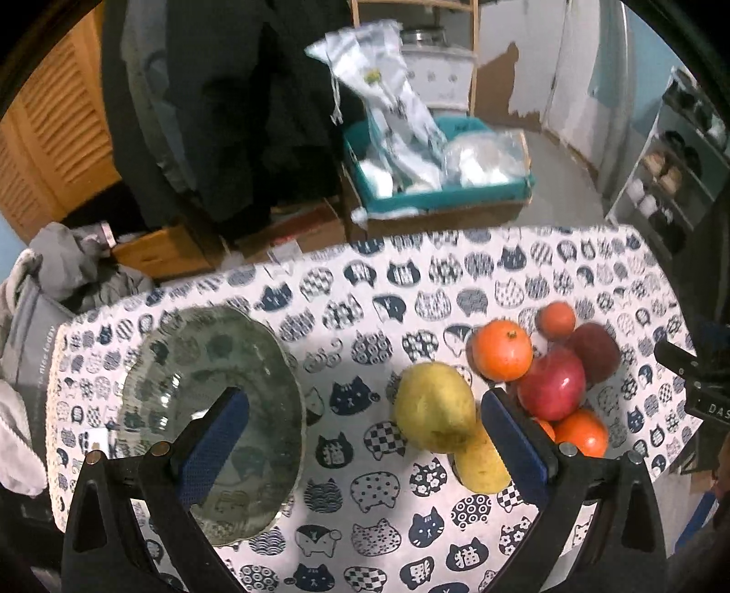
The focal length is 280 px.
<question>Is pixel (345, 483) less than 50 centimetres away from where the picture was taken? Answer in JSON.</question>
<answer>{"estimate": true}</answer>
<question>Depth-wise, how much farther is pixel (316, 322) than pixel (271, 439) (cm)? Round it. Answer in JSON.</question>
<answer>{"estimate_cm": 4}</answer>
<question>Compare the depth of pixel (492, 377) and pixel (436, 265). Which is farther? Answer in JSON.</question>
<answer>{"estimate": "pixel (436, 265)"}</answer>
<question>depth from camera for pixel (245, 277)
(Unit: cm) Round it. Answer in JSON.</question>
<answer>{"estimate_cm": 32}</answer>
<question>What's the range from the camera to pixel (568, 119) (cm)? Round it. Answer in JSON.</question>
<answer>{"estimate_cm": 106}</answer>
